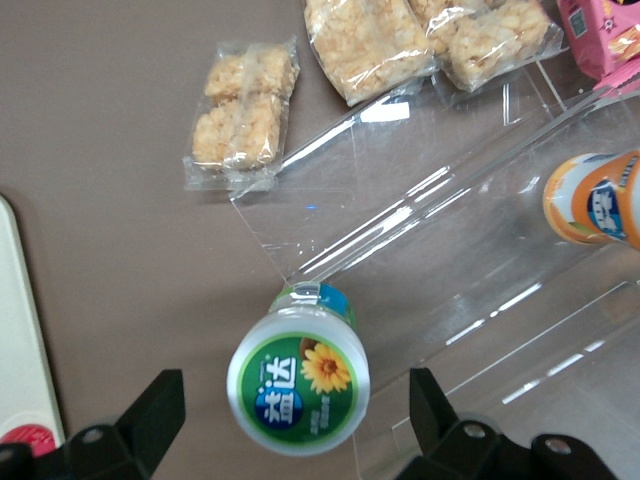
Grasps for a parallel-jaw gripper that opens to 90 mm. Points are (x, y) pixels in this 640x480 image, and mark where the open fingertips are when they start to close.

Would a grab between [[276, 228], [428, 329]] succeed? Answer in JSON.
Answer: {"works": false, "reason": "slips"}

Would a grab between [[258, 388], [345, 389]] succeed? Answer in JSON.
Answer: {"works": false, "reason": "too_narrow"}

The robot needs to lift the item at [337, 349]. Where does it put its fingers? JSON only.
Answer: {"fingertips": [[219, 343], [385, 373]]}

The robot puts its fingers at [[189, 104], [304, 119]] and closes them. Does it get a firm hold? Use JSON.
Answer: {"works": true}

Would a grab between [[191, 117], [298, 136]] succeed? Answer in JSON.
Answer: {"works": true}

